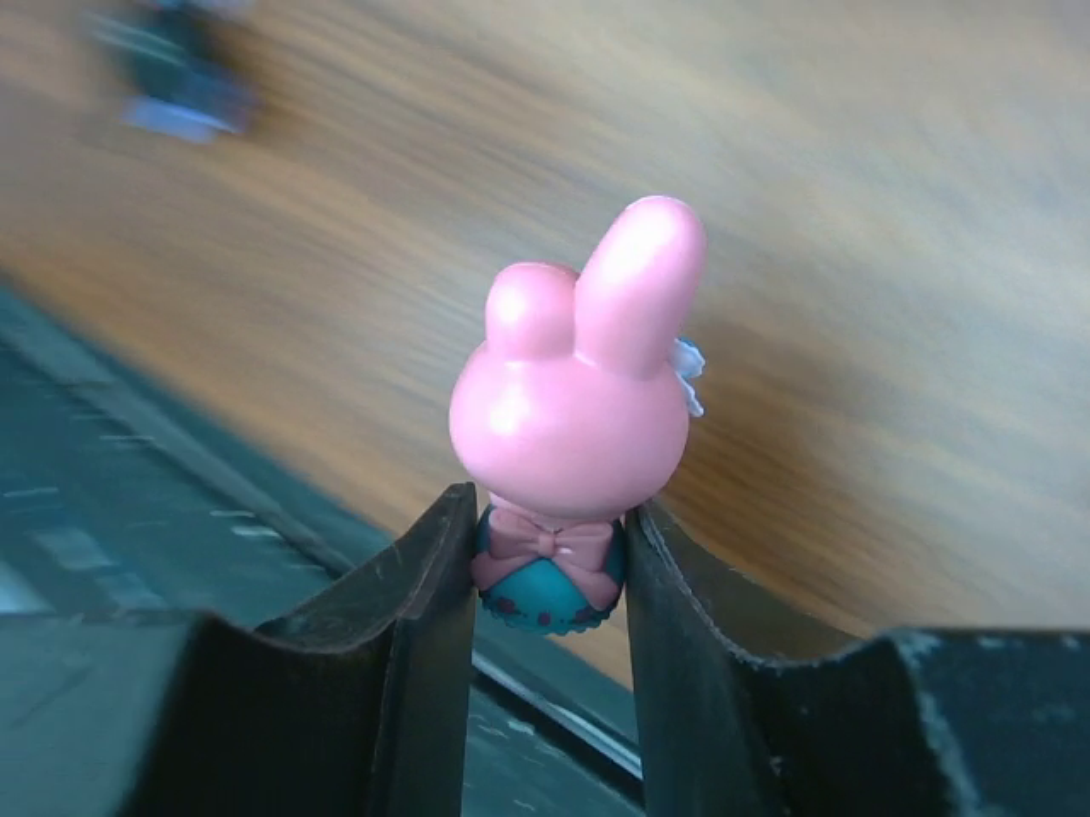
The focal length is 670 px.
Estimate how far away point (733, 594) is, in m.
0.085
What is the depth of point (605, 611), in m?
0.124
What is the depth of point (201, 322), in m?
0.259
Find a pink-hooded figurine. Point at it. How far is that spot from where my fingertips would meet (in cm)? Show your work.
Where the fingertips would meet: at (552, 499), depth ≈ 14.9 cm
Pink-hooded figurine: at (573, 400), depth ≈ 10.5 cm
Ahead = object depth − fingertip depth = 10.5 − 14.9 = -4.4 cm
Right of the fingertips ≈ 0.4 cm
Down from the fingertips ≈ -2.1 cm
Straight-line distance = √(ahead² + right² + down²) = √((-4.4)² + 0.4² + (-2.1)²) = 4.9 cm
